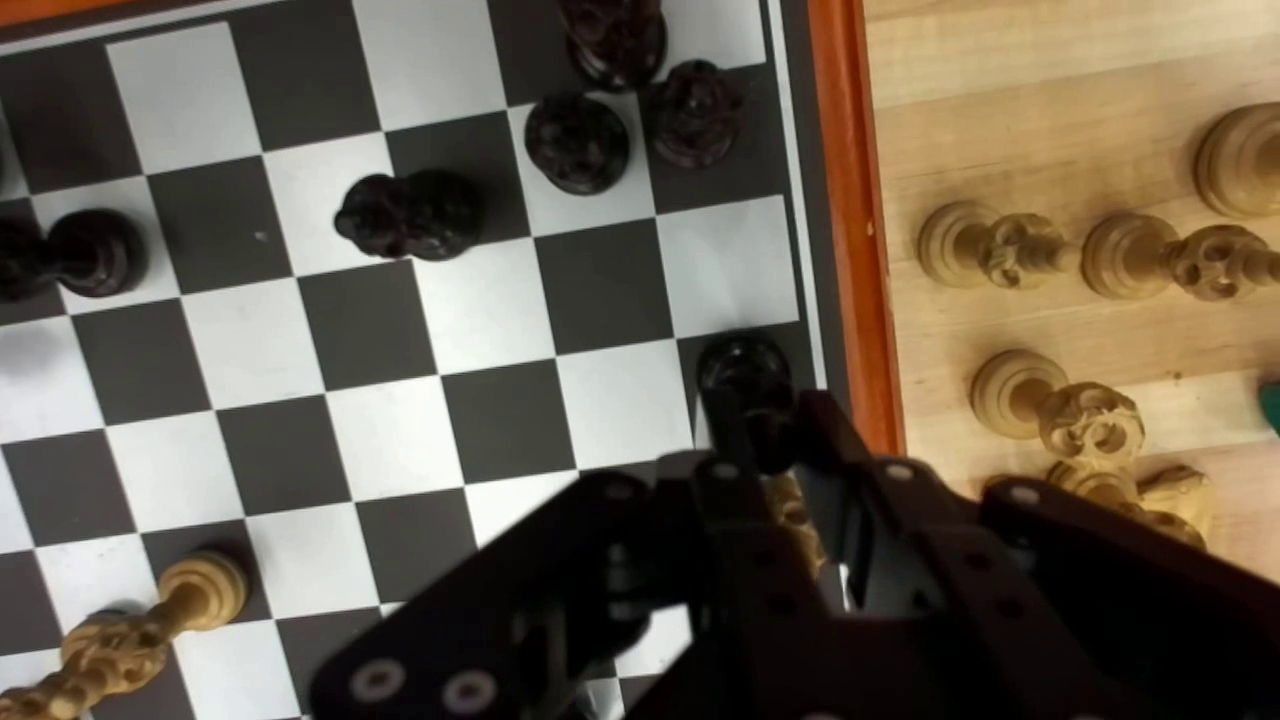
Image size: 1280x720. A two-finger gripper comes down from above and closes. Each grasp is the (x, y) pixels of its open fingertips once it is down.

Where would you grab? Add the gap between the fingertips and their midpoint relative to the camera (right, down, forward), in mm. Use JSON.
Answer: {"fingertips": [[686, 53], [701, 178]], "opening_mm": 33, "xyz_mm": [14, -66, 199]}

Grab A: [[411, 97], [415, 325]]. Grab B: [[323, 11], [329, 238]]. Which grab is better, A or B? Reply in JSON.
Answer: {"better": "A", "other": "slips"}

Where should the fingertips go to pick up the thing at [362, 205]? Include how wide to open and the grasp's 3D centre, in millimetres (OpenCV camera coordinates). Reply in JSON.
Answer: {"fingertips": [[350, 270], [484, 159]], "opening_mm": 51, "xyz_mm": [-63, -41, 207]}

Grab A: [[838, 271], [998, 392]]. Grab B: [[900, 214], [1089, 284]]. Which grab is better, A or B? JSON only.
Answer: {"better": "B", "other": "misses"}

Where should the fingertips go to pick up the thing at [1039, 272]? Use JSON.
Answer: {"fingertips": [[977, 313], [1021, 183]]}

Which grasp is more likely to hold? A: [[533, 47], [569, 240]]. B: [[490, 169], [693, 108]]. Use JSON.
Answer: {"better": "A", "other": "blocked"}

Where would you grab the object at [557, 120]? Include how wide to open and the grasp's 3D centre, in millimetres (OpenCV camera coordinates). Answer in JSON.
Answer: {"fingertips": [[572, 227], [580, 53]], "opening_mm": 46, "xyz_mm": [-18, -60, 201]}

